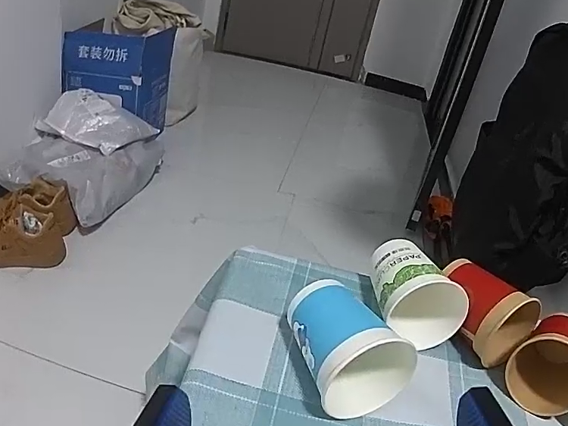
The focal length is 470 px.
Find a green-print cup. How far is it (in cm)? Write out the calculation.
Pixel: (426, 308)
Endpoints: (372, 257), (454, 333)
Apparent size = sqrt((454 - 372)^2 + (333 - 257)^2) = 112 px
Actual size ≈ 9.4 cm
Distance from the camera = focal length * actual size / apparent size = 470 * 9.4 / 112 = 39.4 cm
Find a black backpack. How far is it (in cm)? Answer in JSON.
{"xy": [543, 164], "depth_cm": 55.5}
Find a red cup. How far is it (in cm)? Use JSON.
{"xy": [501, 318], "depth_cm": 34.0}
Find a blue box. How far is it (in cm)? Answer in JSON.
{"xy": [101, 61], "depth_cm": 110.1}
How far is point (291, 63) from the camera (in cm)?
239.0
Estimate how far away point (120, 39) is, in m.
1.070
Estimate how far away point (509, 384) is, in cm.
34.8
